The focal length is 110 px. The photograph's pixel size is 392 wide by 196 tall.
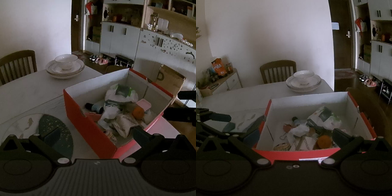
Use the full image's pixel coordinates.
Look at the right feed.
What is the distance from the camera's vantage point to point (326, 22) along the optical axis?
1.076m

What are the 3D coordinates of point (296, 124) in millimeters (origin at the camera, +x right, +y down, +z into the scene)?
(9, 92, 376)

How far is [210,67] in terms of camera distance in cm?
117.7

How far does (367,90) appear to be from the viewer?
1922 millimetres

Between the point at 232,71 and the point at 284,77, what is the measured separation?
28.41 inches

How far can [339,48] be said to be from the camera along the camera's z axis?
8.737ft

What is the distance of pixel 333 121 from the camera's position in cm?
30.3

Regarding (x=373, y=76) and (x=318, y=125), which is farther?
(x=373, y=76)

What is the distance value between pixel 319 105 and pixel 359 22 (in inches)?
116.56

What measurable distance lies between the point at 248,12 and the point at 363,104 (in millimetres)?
1489

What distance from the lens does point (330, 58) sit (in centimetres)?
132.0

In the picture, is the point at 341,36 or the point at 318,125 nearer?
the point at 318,125

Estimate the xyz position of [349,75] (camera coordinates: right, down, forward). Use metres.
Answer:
(1.395, -0.584, 2.574)

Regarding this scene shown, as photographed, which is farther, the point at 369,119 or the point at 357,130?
the point at 369,119

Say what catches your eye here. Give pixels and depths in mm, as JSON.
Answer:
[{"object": "crumpled tissue", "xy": [300, 130], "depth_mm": 332}, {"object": "box", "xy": [309, 154], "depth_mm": 189}, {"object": "binder clip", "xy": [287, 127], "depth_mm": 387}]

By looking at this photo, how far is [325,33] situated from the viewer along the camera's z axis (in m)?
1.154

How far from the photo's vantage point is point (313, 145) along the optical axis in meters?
0.276

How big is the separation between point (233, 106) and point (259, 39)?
3.138ft
